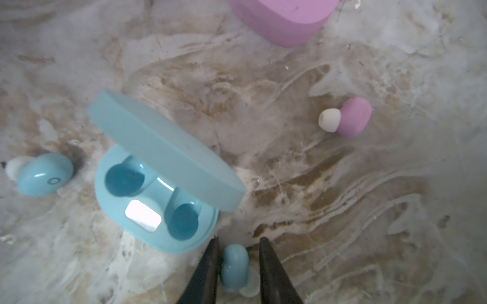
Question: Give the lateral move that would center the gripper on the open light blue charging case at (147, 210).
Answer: The side-to-side move that centers the gripper on the open light blue charging case at (147, 210) is 4.0 centimetres to the left.

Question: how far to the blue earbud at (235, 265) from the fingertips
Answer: The distance from the fingertips to the blue earbud at (235, 265) is 1.0 centimetres.

